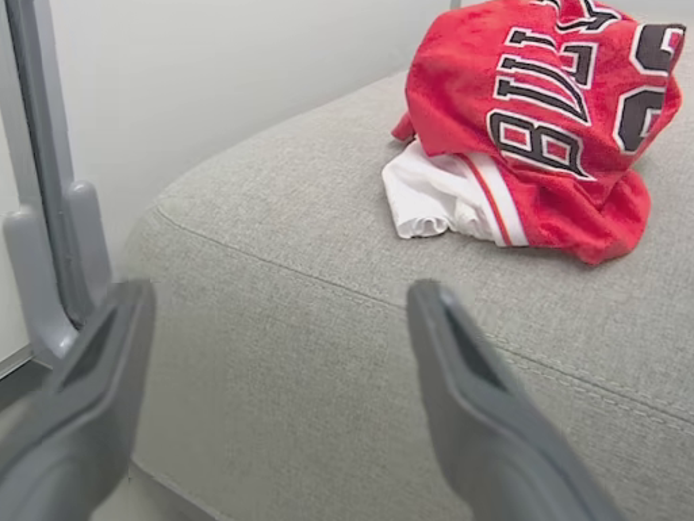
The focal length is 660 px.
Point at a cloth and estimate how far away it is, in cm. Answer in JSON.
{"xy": [539, 91], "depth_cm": 36.3}
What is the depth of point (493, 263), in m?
0.37
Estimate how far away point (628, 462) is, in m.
0.30
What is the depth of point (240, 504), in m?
0.47
